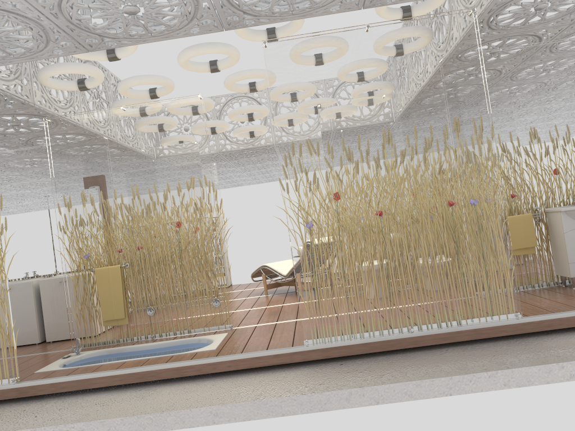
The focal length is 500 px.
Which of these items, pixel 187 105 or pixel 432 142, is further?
pixel 187 105

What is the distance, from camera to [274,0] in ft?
12.9

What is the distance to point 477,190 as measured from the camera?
410cm

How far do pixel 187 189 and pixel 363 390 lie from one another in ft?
9.87

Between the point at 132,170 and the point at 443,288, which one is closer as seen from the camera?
the point at 443,288

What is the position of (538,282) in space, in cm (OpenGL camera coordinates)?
(266, -71, -529)

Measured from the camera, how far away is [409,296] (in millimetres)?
4111

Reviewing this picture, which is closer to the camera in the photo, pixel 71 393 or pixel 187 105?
pixel 71 393

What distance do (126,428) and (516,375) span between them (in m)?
2.73

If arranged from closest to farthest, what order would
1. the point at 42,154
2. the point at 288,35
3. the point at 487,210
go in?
the point at 487,210, the point at 288,35, the point at 42,154

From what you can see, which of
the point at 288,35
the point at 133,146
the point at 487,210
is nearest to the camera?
the point at 487,210

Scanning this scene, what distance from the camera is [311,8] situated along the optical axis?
4.15 metres

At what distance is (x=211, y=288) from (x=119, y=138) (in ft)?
6.42

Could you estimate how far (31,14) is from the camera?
3625mm

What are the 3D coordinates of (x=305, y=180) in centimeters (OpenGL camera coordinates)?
(15, 29, -417)

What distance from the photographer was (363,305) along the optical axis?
4128mm

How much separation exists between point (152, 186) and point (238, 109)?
311cm

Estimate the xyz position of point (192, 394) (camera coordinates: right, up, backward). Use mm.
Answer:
(-730, -1376, -3820)

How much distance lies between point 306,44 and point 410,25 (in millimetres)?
876

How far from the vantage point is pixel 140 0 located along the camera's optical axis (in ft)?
11.9

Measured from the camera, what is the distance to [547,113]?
532cm

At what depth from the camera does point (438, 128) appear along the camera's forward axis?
13.6ft

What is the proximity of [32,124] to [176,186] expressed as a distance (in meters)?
2.42
